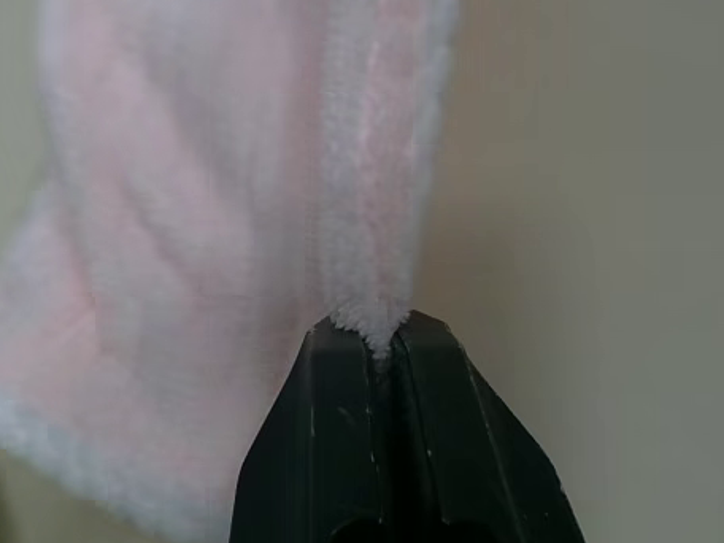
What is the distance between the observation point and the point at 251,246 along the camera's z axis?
0.122 m

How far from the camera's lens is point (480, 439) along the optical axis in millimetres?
66

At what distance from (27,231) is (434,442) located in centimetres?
13.9

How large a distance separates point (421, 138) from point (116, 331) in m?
0.084

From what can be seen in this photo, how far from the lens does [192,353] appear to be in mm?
120

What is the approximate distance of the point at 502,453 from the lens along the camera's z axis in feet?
0.215

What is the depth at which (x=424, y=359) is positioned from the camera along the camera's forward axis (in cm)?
7.4

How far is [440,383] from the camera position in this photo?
7.1cm

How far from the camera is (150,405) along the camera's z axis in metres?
0.121

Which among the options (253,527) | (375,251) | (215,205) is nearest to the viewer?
(253,527)

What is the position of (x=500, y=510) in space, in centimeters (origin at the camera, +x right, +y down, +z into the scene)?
(1.3, 2.3, 6.1)

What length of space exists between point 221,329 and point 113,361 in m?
0.031

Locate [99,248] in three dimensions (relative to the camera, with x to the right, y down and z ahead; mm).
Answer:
(-62, -5, 143)

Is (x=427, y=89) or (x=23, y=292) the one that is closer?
(x=427, y=89)

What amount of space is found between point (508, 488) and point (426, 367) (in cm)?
1.6

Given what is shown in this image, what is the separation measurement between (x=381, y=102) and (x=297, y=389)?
3.9 cm

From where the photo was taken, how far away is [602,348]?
104 mm

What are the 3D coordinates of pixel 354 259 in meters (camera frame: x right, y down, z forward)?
(-0.001, -0.002, 0.081)

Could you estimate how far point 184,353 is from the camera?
0.397 ft

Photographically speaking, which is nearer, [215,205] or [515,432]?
[515,432]

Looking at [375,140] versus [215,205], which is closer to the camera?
[375,140]

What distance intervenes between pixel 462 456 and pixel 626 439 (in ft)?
0.157

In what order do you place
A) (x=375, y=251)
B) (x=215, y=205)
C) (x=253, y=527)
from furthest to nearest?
1. (x=215, y=205)
2. (x=375, y=251)
3. (x=253, y=527)
